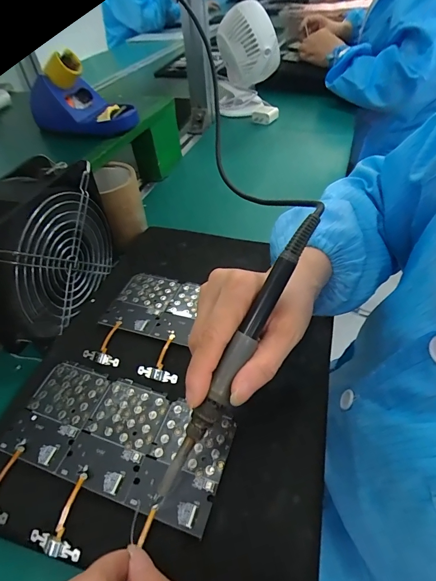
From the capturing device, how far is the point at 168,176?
59.1cm

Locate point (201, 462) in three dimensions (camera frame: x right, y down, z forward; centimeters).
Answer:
(-1.2, 12.1, 24.0)

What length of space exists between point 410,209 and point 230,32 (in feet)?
1.804

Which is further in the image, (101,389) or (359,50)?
(359,50)

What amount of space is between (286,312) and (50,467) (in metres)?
0.200

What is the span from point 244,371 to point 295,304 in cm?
6.1

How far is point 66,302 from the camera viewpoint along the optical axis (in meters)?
0.332

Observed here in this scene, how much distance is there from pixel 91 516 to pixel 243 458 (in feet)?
0.349

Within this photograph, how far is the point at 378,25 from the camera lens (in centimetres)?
72.3

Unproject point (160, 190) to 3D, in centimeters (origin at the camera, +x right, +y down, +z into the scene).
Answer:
(-9.6, -16.9, 57.6)

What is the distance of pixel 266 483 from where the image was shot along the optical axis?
23.2 cm

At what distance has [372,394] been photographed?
28.4cm

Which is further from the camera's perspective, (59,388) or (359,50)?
(359,50)

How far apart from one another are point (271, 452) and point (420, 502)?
0.094 metres

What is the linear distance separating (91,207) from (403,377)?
0.317 metres

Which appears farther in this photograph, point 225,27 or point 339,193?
point 225,27

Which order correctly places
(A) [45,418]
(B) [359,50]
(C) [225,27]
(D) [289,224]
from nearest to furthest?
1. (A) [45,418]
2. (D) [289,224]
3. (C) [225,27]
4. (B) [359,50]

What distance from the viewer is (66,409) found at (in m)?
0.272

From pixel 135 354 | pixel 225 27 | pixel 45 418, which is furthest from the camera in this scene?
pixel 225 27

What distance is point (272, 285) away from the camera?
21.6cm

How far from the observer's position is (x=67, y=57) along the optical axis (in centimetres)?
44.8

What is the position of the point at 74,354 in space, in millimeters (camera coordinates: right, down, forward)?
(-129, 58, 308)

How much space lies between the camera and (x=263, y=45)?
639 millimetres
